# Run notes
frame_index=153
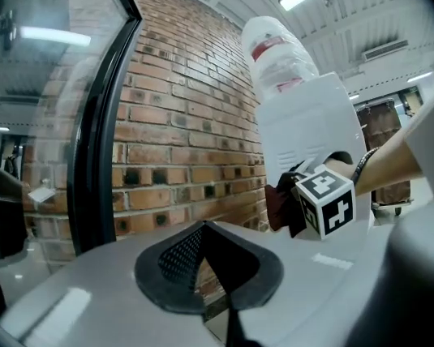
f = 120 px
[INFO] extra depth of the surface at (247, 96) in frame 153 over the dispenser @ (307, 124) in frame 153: 388mm.
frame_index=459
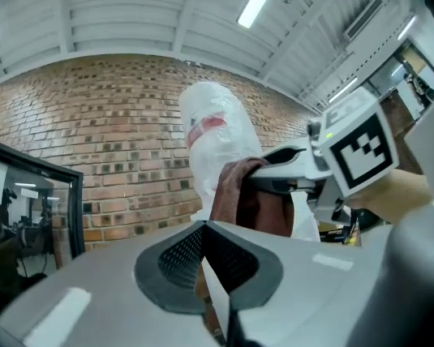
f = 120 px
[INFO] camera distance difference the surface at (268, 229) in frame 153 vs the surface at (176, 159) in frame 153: 320mm.
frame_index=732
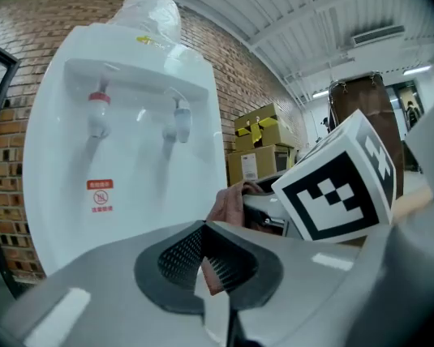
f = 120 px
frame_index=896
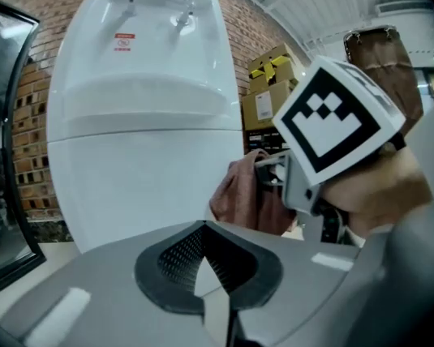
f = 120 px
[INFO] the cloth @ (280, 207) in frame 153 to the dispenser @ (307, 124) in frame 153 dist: 222mm.
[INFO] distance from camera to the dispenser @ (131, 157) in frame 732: 144mm.
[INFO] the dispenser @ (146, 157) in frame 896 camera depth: 131mm.
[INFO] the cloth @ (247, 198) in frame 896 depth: 166mm.
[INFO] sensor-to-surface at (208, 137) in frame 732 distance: 216mm.
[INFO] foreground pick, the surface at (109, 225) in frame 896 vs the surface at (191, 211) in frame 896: The surface at (109, 225) in frame 896.
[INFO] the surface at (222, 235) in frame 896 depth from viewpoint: 84mm.
